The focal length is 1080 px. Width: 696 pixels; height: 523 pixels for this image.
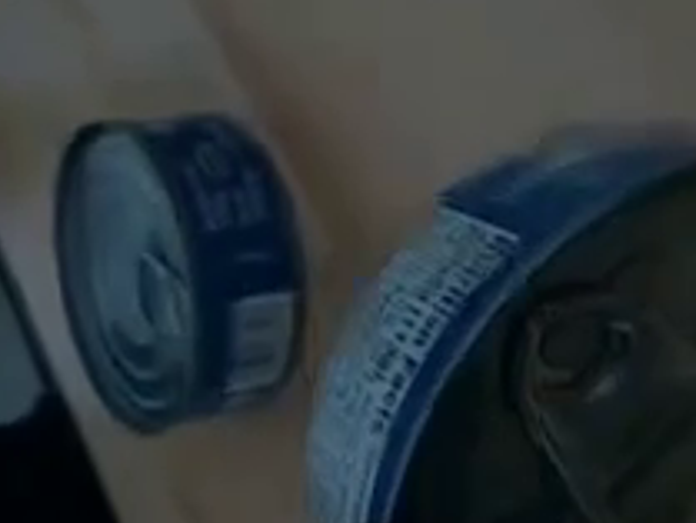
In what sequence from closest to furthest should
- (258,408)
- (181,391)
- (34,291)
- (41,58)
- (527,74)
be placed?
(527,74)
(181,391)
(258,408)
(41,58)
(34,291)

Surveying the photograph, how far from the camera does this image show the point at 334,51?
257mm

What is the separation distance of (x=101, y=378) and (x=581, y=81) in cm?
17.3

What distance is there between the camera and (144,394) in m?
0.29

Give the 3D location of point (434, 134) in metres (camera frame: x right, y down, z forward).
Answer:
(0.018, -0.026, 0.233)

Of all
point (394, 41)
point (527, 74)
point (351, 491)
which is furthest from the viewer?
point (394, 41)

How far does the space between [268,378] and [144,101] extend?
10.7 centimetres

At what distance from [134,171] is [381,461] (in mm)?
186

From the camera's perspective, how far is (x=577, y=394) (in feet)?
0.37

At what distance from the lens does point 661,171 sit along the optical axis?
4.55 inches

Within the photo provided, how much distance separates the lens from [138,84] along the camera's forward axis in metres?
0.34

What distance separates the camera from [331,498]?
110mm

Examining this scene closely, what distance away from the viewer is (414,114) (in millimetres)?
237

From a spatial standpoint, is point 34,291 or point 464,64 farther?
point 34,291

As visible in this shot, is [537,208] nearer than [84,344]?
Yes

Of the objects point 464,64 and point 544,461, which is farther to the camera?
point 464,64

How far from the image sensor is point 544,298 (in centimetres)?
11.1

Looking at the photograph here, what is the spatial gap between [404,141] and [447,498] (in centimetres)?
14.3

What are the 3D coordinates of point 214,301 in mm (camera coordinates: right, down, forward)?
(-33, 10, 263)

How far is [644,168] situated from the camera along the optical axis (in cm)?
11.7

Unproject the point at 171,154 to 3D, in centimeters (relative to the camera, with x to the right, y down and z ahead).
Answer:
(-4.4, -2.6, 27.1)

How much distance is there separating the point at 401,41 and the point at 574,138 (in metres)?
0.05

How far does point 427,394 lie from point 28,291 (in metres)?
0.38
